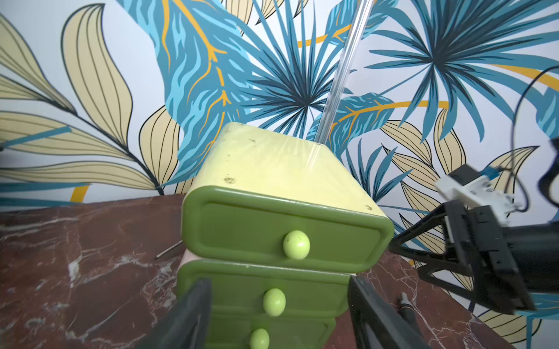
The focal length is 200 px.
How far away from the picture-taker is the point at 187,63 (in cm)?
41.8

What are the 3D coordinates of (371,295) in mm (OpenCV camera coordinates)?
(37, 45, 77)

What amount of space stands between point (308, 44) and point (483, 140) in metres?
0.492

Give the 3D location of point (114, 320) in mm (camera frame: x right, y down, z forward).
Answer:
(-212, 177, 251)

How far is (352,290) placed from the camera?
91mm

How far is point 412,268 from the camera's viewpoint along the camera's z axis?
50.2cm

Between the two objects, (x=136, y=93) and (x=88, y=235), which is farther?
(x=136, y=93)

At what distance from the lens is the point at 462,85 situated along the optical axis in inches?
18.14

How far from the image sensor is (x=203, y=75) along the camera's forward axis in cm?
44.5

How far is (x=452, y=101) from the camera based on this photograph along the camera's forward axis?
18.74 inches

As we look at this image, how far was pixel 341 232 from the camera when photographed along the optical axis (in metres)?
0.180

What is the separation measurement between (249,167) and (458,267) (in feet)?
0.715

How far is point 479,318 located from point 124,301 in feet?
2.344

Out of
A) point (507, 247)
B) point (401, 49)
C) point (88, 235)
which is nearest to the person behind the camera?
point (507, 247)

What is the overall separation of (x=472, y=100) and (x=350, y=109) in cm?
31.0

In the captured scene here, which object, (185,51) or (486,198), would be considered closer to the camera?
(486,198)

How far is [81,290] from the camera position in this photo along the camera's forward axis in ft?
0.883

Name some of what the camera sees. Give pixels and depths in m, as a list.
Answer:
- light green knob (274, 302): 0.194 m
